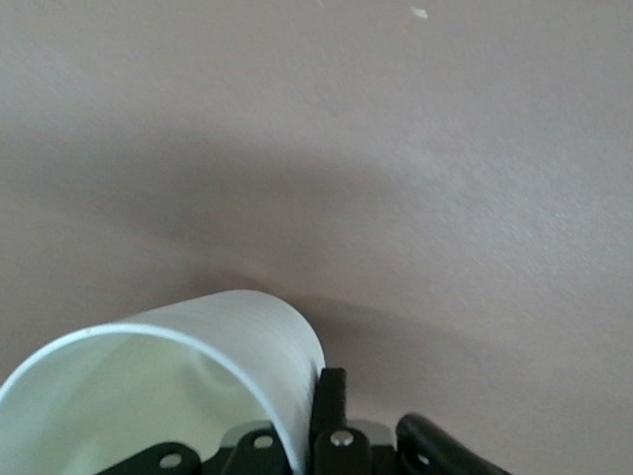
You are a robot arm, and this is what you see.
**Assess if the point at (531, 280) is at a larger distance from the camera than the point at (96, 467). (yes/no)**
yes

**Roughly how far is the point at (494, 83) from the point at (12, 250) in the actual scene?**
Best guess: 20.5 cm.

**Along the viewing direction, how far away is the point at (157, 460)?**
I'd estimate 11.3 cm.

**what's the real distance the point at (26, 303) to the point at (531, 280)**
Somewhere around 20.4 cm.

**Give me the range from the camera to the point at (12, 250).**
22.1 cm from the camera.

